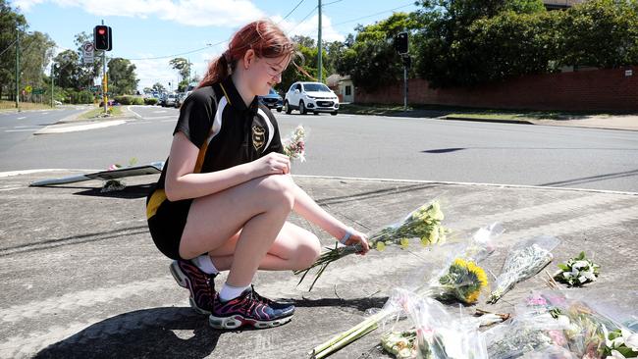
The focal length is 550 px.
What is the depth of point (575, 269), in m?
3.135
